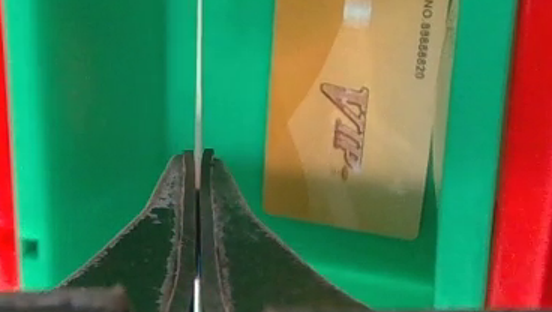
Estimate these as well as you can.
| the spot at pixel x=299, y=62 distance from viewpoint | 0.217m |
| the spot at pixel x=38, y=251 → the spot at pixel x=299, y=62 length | 0.102m |
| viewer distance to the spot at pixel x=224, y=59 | 0.224m |
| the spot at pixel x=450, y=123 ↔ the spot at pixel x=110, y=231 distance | 0.117m |
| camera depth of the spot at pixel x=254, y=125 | 0.228m |
